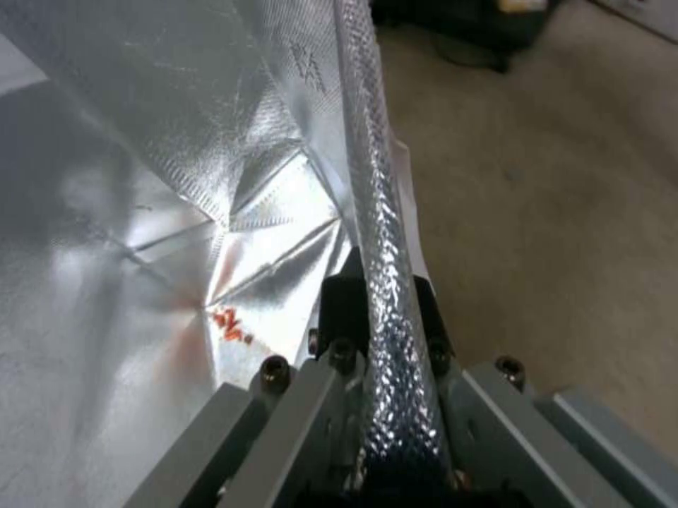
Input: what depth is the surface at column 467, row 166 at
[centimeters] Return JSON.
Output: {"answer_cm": 58.7}
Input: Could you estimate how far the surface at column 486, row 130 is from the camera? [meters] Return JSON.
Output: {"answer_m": 0.630}
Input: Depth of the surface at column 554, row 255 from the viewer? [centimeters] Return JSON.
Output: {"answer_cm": 49.0}
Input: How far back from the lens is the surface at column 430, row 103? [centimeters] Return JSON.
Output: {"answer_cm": 67.3}
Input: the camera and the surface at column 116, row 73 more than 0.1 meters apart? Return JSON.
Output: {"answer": true}
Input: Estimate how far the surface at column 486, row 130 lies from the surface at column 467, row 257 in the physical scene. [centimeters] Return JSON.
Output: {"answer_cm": 24.2}
